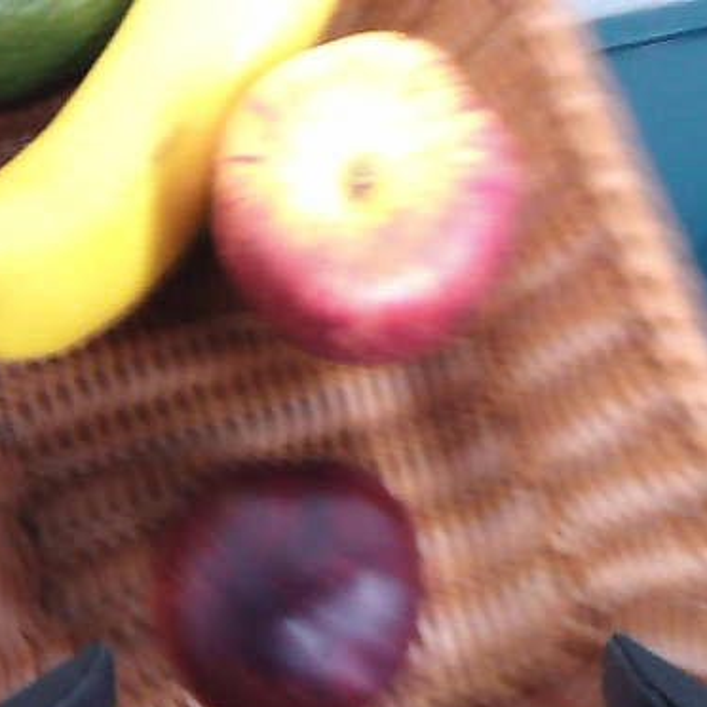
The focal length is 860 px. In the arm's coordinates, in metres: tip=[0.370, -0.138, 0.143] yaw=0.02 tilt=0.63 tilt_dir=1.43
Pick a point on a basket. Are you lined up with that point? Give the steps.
Basket: pixel (595, 477)
Going straight down, the gripper lands at: (342, 672)
Error right in the image: about 0.069 m
Error up in the image: about 0.049 m
Image right, in the arm's axes = (cos(yaw), sin(yaw)) = (cos(0.02), sin(0.02)) = (1.000, 0.020)
Image up, in the arm's axes = (-sin(yaw), cos(yaw)) = (-0.020, 1.000)
Move = error right * image right + error up * image up = 0.069 * (1.000, 0.020) + 0.049 * (-0.020, 1.000) = (0.068, 0.050) m
New position = tip + move = (0.370, -0.138) + (0.068, 0.050) = (0.438, -0.088) m
Length of the move = sqrt(0.068^2 + 0.050^2) = 0.084 m
Lined up (within 0.02 m)? 0.084 >= 0.02, so no
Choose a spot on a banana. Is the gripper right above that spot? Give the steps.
Banana: pixel (84, 211)
Going straight down, the gripper lands at: (342, 672)
Error right in the image: about -0.055 m
Error up in the image: about 0.096 m
Image right, in the arm's axes = (cos(yaw), sin(yaw)) = (cos(0.02), sin(0.02)) = (1.000, 0.020)
Image up, in the arm's axes = (-sin(yaw), cos(yaw)) = (-0.020, 1.000)
Move = error right * image right + error up * image up = -0.055 * (1.000, 0.020) + 0.096 * (-0.020, 1.000) = (-0.057, 0.095) m
New position = tip + move = (0.370, -0.138) + (-0.057, 0.095) = (0.313, -0.043) m
Length of the move = sqrt((-0.057)^2 + 0.095^2) = 0.111 m
Lined up (within 0.02 m)? 0.111 >= 0.02, so no
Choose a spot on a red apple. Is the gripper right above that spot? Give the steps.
Red apple: pixel (365, 191)
Going straight down, the gripper lands at: (342, 672)
Error right in the image: about 0.005 m
Error up in the image: about 0.098 m
Image right, in the arm's axes = (cos(yaw), sin(yaw)) = (cos(0.02), sin(0.02)) = (1.000, 0.020)
Image up, in the arm's axes = (-sin(yaw), cos(yaw)) = (-0.020, 1.000)
Move = error right * image right + error up * image up = 0.005 * (1.000, 0.020) + 0.098 * (-0.020, 1.000) = (0.003, 0.098) m
New position = tip + move = (0.370, -0.138) + (0.003, 0.098) = (0.373, -0.040) m
Length of the move = sqrt(0.003^2 + 0.098^2) = 0.098 m
Lined up (within 0.02 m)? 0.098 >= 0.02, so no
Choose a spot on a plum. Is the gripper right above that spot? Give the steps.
Plum: pixel (293, 595)
Going straight down, the gripper lands at: (342, 672)
Error right in the image: about -0.009 m
Error up in the image: about 0.014 m
Image right, in the arm's axes = (cos(yaw), sin(yaw)) = (cos(0.02), sin(0.02)) = (1.000, 0.020)
Image up, in the arm's axes = (-sin(yaw), cos(yaw)) = (-0.020, 1.000)
Move = error right * image right + error up * image up = -0.009 * (1.000, 0.020) + 0.014 * (-0.020, 1.000) = (-0.009, 0.014) m
New position = tip + move = (0.370, -0.138) + (-0.009, 0.014) = (0.361, -0.124) m
Length of the move = sqrt((-0.009)^2 + 0.014^2) = 0.017 m
Lined up (within 0.02 m)? 0.017 < 0.02, so yes
